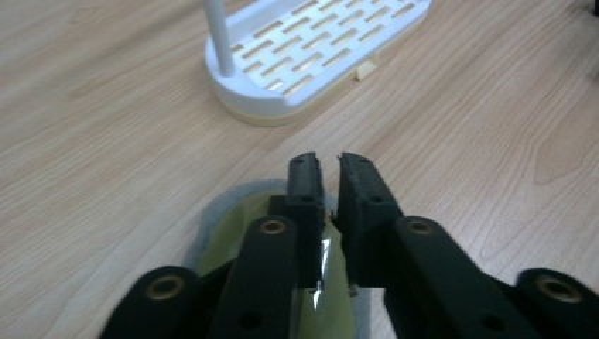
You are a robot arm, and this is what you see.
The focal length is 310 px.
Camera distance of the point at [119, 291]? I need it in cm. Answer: 14.1 cm.
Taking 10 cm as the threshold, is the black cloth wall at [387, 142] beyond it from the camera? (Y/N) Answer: This image doesn't seem to have a black cloth wall in it.
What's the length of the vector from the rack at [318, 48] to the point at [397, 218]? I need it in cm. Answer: 14.1 cm.
